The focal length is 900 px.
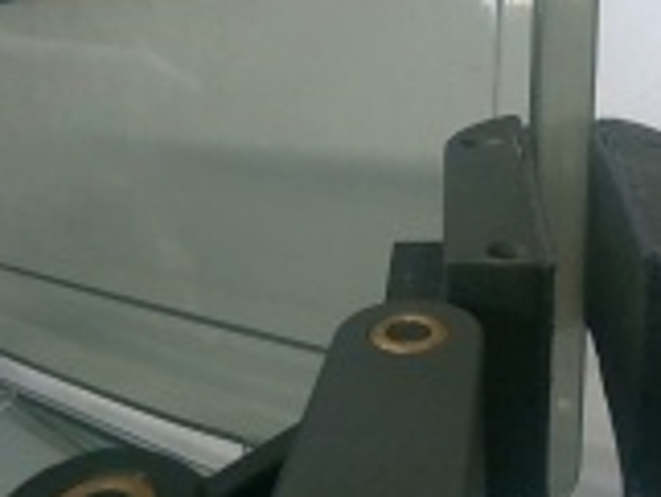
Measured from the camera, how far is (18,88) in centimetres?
20.2

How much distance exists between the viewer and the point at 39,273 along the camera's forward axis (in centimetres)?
20.8

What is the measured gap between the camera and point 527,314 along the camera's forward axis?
0.074 metres

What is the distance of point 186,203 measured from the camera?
17.5 centimetres

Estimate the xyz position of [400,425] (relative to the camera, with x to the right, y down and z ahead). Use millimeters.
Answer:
(5, 12, 61)

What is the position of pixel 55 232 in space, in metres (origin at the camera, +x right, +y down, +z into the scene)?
(-0.057, -0.004, 0.204)

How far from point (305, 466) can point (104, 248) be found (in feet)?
0.462

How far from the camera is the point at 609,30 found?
21.2 centimetres

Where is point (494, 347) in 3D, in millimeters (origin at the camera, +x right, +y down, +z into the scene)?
(14, 8, 75)

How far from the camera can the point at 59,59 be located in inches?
7.54

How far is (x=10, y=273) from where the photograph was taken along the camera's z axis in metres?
0.215

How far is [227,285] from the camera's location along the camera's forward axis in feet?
0.551

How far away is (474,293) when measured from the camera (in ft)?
0.243
